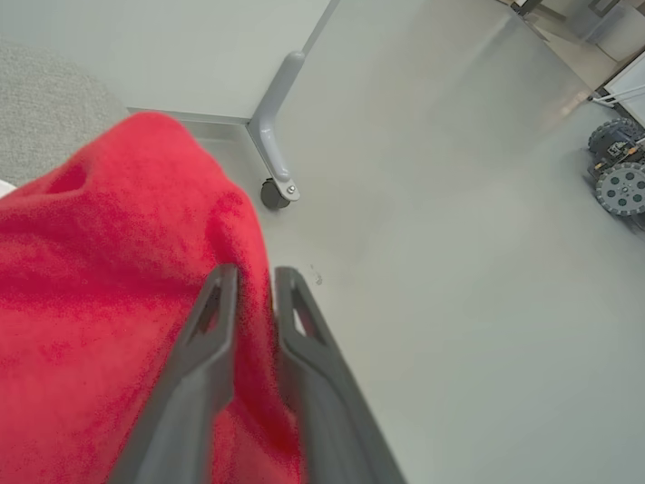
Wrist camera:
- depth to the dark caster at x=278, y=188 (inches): 35
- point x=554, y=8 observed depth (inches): 150
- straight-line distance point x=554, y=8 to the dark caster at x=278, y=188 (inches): 153
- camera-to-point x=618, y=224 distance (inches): 74
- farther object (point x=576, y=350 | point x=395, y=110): point x=395, y=110
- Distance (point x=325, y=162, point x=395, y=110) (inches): 20
